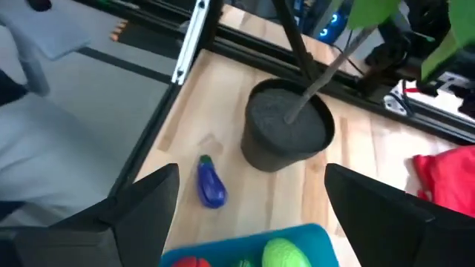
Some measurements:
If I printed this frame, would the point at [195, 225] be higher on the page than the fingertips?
No.
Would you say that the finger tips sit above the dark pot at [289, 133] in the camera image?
No.
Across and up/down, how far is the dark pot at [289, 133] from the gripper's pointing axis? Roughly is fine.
Shift 6 cm to the right and 5 cm down.
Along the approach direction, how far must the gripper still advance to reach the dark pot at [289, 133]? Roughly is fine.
About 19 cm along the axis.
